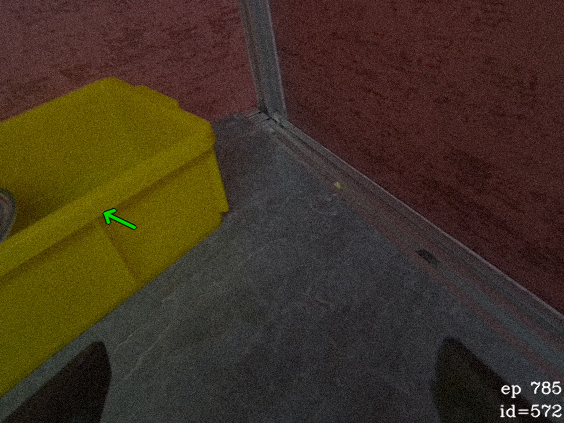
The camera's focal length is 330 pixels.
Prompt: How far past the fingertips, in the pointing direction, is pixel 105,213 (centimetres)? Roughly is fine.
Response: 13cm

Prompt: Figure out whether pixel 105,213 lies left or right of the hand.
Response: left

